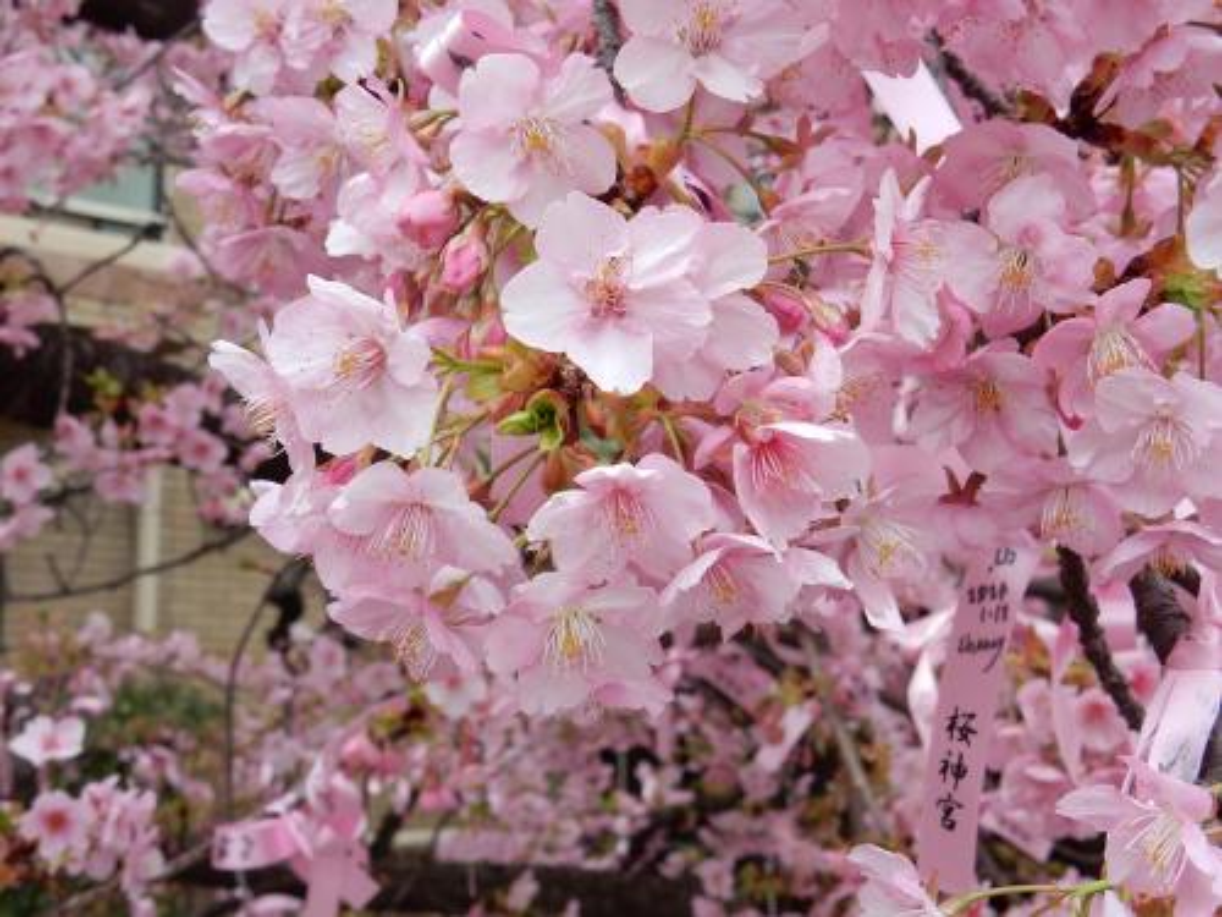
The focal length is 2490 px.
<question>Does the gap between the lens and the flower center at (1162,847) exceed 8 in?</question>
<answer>Yes.</answer>
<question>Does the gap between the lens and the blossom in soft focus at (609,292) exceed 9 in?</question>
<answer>Yes.</answer>
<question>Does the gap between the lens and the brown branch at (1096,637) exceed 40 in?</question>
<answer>No.</answer>
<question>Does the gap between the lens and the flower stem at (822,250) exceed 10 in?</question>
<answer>Yes.</answer>
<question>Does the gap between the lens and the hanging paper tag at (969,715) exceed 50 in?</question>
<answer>No.</answer>
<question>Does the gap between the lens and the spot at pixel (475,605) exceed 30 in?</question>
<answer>No.</answer>
